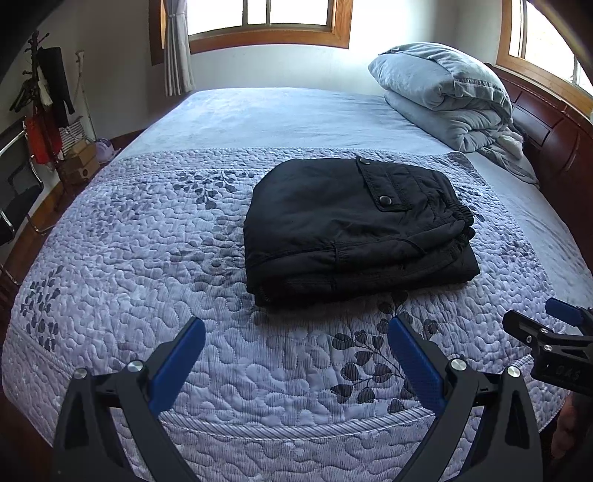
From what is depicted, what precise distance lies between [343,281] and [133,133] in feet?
8.203

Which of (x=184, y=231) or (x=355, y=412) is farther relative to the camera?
(x=184, y=231)

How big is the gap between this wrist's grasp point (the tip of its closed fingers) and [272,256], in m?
0.112

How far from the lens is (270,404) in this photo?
7.63 inches

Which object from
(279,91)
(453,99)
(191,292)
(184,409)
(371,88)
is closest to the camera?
(184,409)

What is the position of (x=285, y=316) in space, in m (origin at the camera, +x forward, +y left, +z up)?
(0.256, 0.011, -0.072)

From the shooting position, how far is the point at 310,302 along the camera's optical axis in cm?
26.6

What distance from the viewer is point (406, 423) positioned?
0.175 m

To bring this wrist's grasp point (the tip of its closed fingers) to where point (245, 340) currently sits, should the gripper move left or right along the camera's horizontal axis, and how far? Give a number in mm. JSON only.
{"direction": "left", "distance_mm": 54}

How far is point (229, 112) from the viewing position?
0.818 metres

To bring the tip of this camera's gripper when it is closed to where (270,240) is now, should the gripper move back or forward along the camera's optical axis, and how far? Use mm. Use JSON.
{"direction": "forward", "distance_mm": 113}

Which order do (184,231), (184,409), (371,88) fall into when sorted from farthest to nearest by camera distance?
(371,88) > (184,231) > (184,409)

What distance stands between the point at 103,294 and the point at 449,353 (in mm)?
494

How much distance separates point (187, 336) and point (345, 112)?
1.052 m

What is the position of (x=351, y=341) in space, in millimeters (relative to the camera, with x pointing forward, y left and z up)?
(239, -64, -99)

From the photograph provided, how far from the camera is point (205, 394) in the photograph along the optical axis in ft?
0.634

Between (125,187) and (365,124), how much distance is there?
860 millimetres

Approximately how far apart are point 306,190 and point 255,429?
28.6 centimetres

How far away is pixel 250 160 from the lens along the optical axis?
0.525 metres

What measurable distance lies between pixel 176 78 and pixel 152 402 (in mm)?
2090

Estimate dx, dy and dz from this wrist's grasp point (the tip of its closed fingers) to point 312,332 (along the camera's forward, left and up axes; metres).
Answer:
(0.116, -0.020, -0.053)

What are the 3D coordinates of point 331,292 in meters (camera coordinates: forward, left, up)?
(0.240, -0.039, -0.041)

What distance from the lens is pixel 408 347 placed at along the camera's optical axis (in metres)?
0.091

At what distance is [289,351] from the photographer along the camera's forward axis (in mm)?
230

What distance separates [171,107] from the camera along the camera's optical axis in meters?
1.501

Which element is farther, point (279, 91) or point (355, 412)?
point (279, 91)

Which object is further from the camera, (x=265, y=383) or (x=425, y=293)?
(x=425, y=293)
